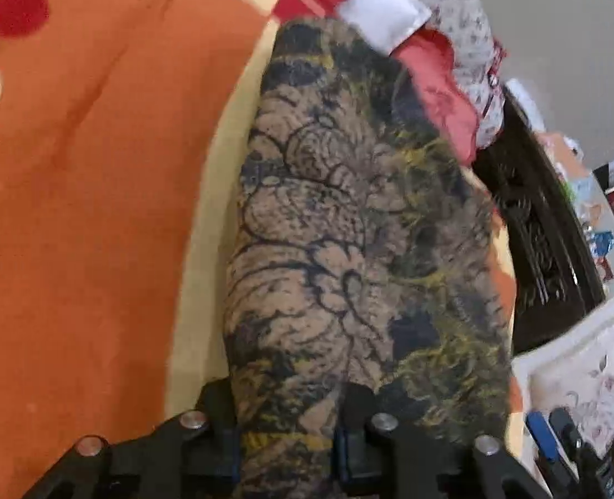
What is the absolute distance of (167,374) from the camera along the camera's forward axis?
0.310 feet

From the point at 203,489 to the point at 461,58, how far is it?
1.037 metres

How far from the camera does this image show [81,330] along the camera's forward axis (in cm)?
8.0

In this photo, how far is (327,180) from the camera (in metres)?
0.102

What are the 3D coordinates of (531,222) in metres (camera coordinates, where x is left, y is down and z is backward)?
(-0.788, -0.103, -1.002)

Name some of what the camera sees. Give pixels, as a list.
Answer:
- garment [353, 243]

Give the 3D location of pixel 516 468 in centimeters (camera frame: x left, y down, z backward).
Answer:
(-4.9, 4.8, -5.4)

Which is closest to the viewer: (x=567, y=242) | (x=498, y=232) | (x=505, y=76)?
(x=498, y=232)

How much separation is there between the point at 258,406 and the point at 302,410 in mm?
11

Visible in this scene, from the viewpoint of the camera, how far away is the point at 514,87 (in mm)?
1145

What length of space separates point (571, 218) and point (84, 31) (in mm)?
1251

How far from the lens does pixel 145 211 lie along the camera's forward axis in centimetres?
10.2

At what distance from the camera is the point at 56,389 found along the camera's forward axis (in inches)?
2.76

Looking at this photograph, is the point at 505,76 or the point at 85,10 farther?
the point at 505,76

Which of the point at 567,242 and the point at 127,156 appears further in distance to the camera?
the point at 567,242

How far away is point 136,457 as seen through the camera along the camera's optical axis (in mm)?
61

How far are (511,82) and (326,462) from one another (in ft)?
5.268

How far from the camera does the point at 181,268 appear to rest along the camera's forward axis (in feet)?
0.353
